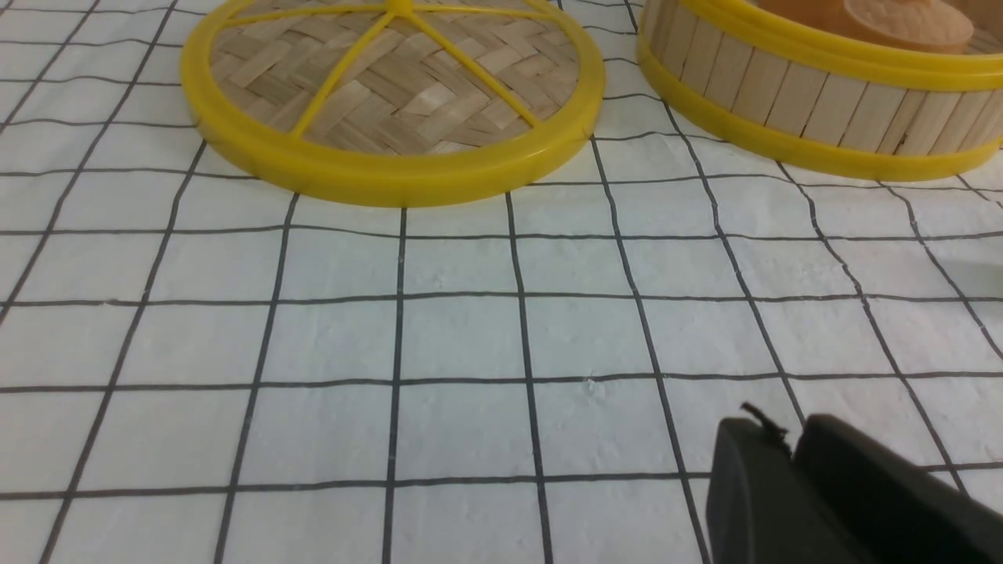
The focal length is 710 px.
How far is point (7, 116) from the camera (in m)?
0.339
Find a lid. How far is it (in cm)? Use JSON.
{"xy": [392, 103], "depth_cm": 32.6}
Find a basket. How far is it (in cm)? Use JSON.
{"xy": [823, 103], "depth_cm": 34.0}
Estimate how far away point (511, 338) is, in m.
0.267
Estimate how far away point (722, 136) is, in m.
0.375
